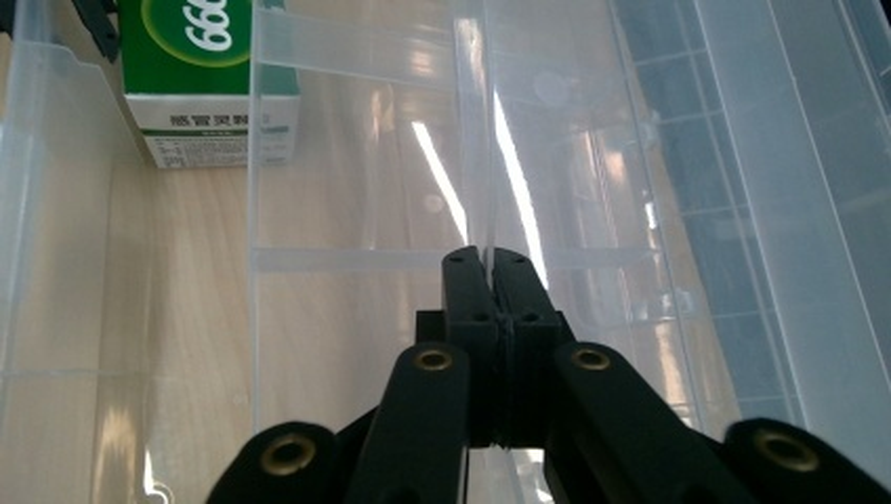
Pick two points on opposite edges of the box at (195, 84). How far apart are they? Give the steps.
Real span ≈ 5.6 cm
Edges: (125, 84), (249, 84)
Span in the image = 249 − 125 = 124 px
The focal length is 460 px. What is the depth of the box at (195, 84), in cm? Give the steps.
Depth = focal length × real span / span in the image = 460 × 5.6 / 124 = 20.8 cm
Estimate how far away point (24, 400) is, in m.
0.223
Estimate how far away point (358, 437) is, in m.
0.067
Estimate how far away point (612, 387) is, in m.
0.067
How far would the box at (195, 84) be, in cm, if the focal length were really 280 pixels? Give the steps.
Depth = focal length × real span / span in the image = 280 × 5.6 / 124 = 12.6 cm
